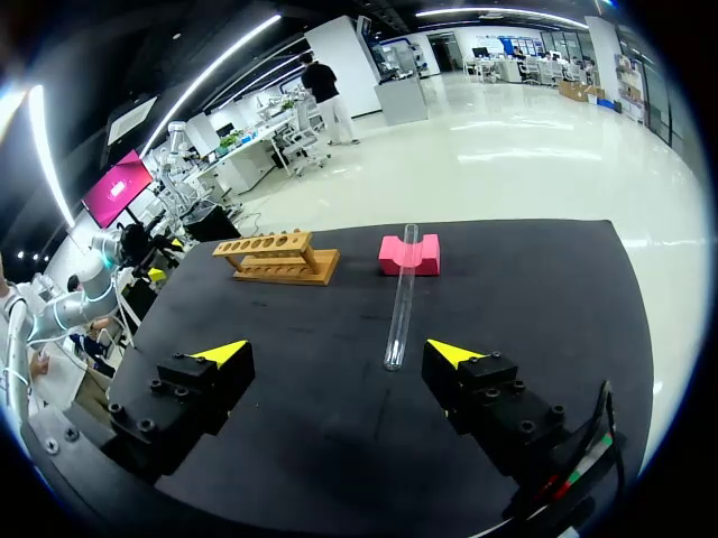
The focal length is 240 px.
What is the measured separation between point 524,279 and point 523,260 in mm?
34

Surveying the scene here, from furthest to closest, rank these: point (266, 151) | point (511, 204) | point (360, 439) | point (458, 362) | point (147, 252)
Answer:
point (266, 151) → point (511, 204) → point (147, 252) → point (360, 439) → point (458, 362)

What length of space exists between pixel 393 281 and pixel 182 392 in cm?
29.9

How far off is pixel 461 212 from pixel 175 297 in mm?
1684

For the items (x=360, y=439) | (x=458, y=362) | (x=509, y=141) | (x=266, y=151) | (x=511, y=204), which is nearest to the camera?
(x=458, y=362)

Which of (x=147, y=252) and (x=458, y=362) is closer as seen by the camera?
(x=458, y=362)

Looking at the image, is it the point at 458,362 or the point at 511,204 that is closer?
the point at 458,362

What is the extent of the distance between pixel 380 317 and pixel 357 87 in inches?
200.04

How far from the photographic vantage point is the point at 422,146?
95.92 inches

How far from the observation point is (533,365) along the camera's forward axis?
172 mm

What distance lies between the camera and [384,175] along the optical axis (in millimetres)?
2233

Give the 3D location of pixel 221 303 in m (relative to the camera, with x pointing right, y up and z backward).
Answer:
(-0.256, -0.088, -0.443)

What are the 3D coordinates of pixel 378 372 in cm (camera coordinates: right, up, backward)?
(3.9, -12.6, -24.5)

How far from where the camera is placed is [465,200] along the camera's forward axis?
1582 millimetres

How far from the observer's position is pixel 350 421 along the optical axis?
0.702 feet

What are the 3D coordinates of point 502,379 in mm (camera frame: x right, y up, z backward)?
(55, -42, -62)

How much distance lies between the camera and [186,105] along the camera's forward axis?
3.838 metres

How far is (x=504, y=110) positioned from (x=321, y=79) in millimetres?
2798

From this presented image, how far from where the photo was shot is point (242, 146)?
312.0cm

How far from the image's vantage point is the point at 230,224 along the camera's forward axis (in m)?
2.027

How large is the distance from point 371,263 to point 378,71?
5.212m

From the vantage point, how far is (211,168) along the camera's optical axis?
3.107 m

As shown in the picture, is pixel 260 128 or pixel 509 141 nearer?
pixel 509 141
